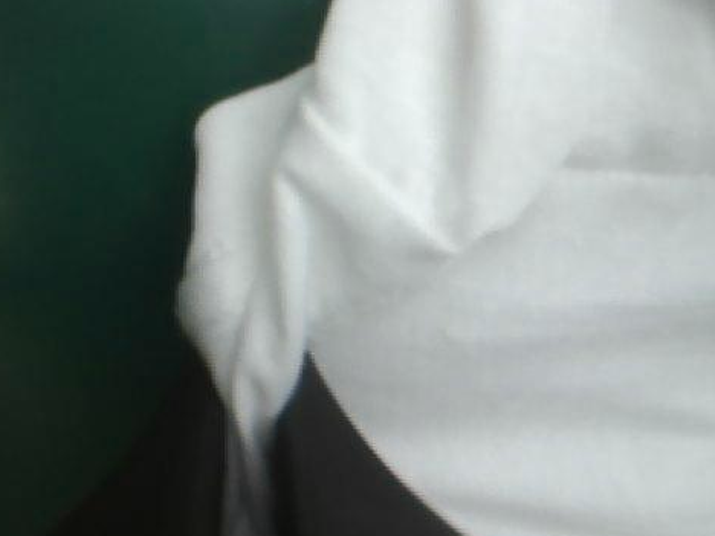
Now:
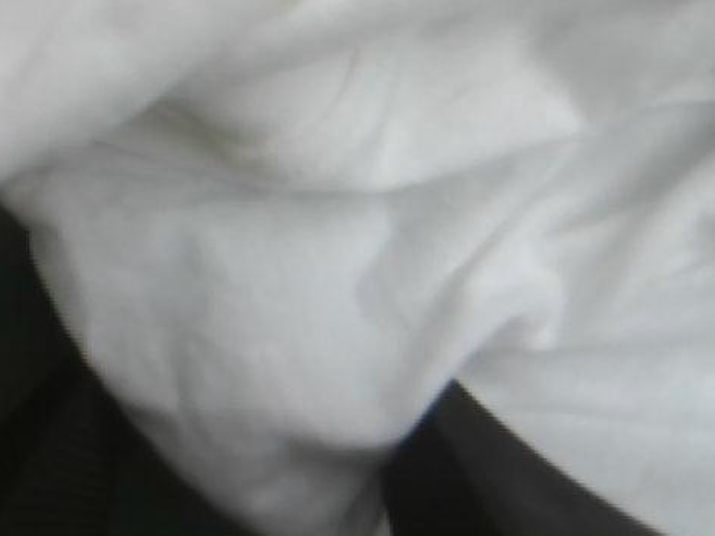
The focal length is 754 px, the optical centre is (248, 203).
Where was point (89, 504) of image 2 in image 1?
on the gripper
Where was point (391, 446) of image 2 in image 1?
on the gripper
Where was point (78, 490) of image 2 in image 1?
on the gripper
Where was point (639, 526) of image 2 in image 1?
on the gripper
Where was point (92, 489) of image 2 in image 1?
on the gripper
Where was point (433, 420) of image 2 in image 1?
on the gripper
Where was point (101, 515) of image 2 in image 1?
on the gripper
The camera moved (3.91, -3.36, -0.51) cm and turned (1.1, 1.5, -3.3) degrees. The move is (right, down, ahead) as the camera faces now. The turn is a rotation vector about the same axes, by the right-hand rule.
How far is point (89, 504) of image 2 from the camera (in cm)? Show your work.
Match in image 1: it moves with the camera, so can't triangulate
Depth ≈ 10.2 cm
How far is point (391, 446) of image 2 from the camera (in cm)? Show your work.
Match in image 1: it moves with the camera, so can't triangulate
Depth ≈ 10.7 cm
